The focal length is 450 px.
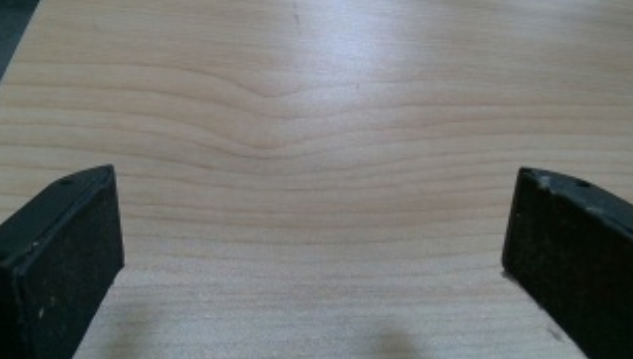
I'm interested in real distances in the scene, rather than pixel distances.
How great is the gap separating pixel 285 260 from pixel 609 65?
187 mm

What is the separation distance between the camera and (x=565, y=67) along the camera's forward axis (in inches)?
8.47

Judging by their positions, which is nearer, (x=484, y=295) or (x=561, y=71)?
(x=484, y=295)

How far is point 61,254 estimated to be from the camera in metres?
0.068

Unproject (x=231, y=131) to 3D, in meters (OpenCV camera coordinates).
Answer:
(-0.030, -0.017, 0.155)

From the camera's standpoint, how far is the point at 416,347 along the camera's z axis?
0.122 m

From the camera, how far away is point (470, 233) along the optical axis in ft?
0.486

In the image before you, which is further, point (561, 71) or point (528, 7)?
point (528, 7)

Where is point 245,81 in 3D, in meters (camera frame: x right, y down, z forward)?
(-0.027, -0.037, 0.171)

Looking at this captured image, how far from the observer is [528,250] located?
0.320 ft

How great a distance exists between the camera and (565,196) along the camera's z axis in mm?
87

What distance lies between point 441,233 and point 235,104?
83 millimetres

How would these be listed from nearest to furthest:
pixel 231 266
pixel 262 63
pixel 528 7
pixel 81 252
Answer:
pixel 81 252
pixel 231 266
pixel 262 63
pixel 528 7

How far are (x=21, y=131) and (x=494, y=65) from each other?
190mm

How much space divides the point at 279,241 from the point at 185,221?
1.11 inches

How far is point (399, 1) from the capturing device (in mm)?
225

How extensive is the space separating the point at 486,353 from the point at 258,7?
0.162 meters

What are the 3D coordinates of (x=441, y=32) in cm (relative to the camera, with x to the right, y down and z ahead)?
(5.6, -6.8, 21.4)

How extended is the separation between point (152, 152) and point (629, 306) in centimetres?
12.6

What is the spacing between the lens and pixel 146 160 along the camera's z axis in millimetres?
140

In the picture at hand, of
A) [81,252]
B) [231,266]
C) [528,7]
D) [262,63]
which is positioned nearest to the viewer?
[81,252]

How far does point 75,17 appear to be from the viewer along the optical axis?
0.576 ft

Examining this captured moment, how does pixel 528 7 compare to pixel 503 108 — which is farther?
pixel 528 7
